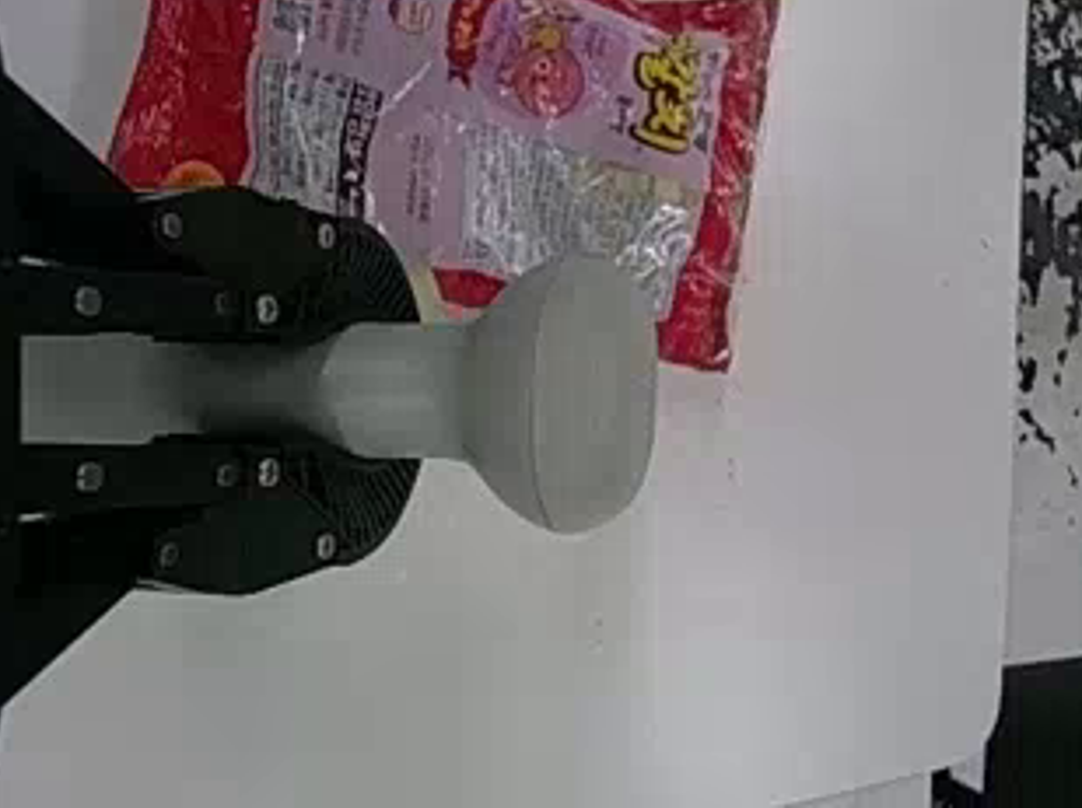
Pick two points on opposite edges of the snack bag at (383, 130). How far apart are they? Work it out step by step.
Actual span ≈ 23.0 cm
Opposite edges: (130, 94), (747, 182)
Apparent span = √((747 - 130)² + (182 - 94)²) = 623 px
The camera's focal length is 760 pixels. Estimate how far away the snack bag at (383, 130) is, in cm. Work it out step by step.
Depth = focal length · actual span / apparent span = 760 · 23.0 / 623 = 28.1 cm
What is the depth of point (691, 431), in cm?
37.0
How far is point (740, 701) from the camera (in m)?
0.383
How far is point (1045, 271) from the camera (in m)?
1.683
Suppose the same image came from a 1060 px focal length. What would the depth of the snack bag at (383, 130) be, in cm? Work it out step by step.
Depth = focal length · actual span / apparent span = 1060 · 23.0 / 623 = 39.1 cm
